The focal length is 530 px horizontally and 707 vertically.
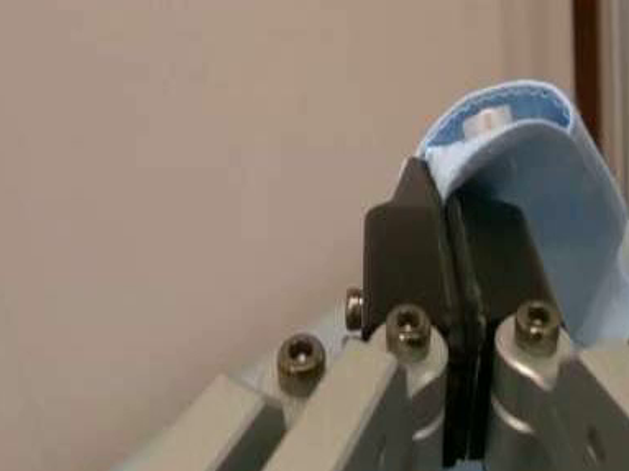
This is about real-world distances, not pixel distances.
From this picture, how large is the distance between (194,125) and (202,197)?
0.174ft

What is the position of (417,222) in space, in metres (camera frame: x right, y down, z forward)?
(0.023, -0.002, 0.115)

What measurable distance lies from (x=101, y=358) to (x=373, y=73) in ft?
1.261

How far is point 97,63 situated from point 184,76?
75 mm

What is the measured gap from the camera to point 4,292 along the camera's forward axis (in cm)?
43.8

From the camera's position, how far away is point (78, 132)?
0.453 metres

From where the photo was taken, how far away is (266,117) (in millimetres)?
564

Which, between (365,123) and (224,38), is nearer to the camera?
(224,38)

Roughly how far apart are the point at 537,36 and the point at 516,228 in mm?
916

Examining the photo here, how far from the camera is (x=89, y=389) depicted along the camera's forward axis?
1.601 feet

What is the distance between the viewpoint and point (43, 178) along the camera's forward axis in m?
0.443

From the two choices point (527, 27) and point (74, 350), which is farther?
point (527, 27)

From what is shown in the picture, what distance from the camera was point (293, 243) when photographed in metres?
0.607

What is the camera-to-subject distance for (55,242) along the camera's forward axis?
45.5 cm

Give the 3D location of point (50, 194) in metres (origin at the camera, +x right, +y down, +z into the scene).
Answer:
(-0.206, -0.025, 0.447)

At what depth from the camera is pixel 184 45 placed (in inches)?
19.62

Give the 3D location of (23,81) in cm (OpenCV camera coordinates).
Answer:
(-21.7, -8.8, 42.5)

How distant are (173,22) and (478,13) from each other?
0.496 m

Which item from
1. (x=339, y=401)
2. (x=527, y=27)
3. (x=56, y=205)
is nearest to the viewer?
(x=339, y=401)

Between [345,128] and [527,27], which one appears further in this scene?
[527,27]

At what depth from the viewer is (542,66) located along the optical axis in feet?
3.074

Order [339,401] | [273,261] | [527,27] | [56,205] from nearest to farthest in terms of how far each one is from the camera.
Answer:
1. [339,401]
2. [56,205]
3. [273,261]
4. [527,27]

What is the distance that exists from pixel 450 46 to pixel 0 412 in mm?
616
